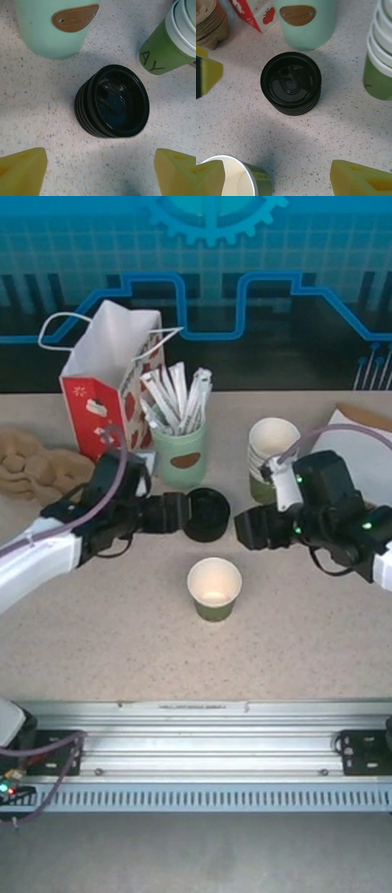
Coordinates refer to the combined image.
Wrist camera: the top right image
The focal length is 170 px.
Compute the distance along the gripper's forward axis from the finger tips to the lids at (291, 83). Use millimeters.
Around 191 mm
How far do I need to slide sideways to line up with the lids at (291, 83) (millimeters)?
Right 25 mm
